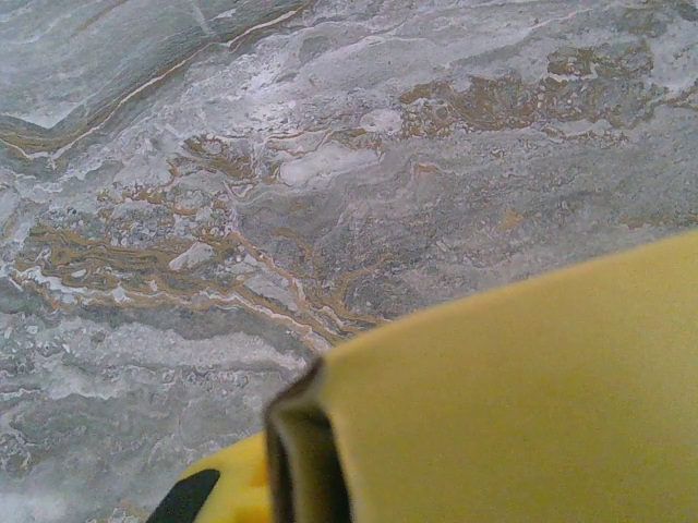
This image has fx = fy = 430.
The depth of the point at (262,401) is 14.6 cm.
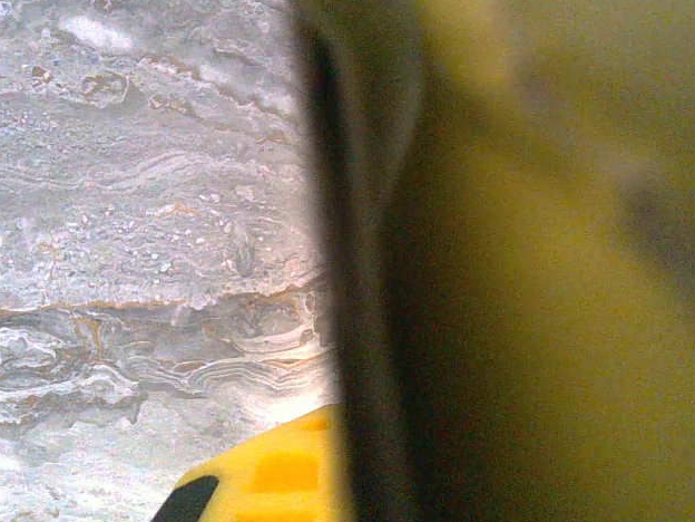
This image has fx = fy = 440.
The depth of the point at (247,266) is 23.9 cm.
